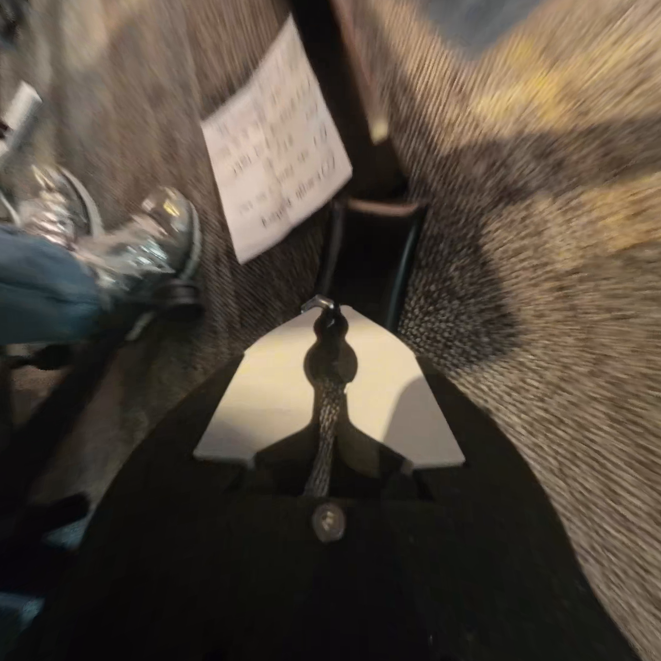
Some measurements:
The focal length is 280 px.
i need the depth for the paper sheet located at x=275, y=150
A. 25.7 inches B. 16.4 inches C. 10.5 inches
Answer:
B. 16.4 inches
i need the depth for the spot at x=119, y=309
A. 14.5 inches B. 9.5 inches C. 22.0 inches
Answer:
A. 14.5 inches
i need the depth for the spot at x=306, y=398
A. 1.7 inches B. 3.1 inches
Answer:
B. 3.1 inches
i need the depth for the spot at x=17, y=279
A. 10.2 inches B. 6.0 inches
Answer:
A. 10.2 inches
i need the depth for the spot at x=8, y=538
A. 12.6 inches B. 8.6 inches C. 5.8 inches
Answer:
A. 12.6 inches
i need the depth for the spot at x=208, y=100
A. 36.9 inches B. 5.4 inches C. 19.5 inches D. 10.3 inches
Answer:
C. 19.5 inches
